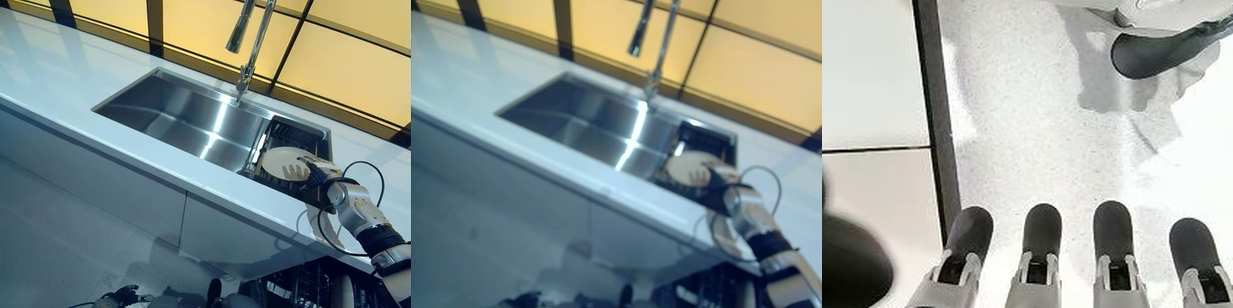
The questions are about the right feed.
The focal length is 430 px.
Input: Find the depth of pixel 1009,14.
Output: Roughly 617 mm from the viewpoint.
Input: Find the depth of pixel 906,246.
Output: Roughly 487 mm from the viewpoint.
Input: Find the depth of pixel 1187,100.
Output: Roughly 543 mm from the viewpoint.
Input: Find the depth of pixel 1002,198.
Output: Roughly 624 mm from the viewpoint.
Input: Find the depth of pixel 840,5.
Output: Roughly 445 mm from the viewpoint.
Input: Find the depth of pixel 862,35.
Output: Roughly 468 mm from the viewpoint.
